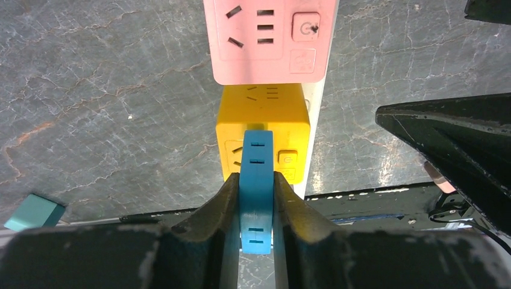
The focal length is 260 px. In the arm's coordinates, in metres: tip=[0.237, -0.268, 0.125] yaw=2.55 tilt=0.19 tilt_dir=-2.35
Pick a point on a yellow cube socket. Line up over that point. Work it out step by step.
Yellow cube socket: at (260, 106)
Spot straight below the gripper: (251, 84)
Offset right in the image ≈ 0.004 m
Offset up in the image ≈ 0.021 m (measured in the arm's xy plane; from this camera angle, the point appears below the landing spot)
Image right, in the arm's axes = (cos(yaw), sin(yaw)) = (cos(2.55), sin(2.55)) = (-0.830, 0.558)
Image up, in the arm's axes = (-sin(yaw), cos(yaw)) = (-0.558, -0.830)
Move = offset right × image right + offset up × image up = 0.004 × (-0.830, 0.558) + 0.021 × (-0.558, -0.830) = (-0.015, -0.015) m
New position = tip + move = (0.237, -0.268) + (-0.015, -0.015) = (0.222, -0.283) m
Length of the move = √((-0.015)² + (-0.015)²) = 0.021 m
Lined up to begin with (within 0.02 m)? 0.021 ≥ 0.02, so no
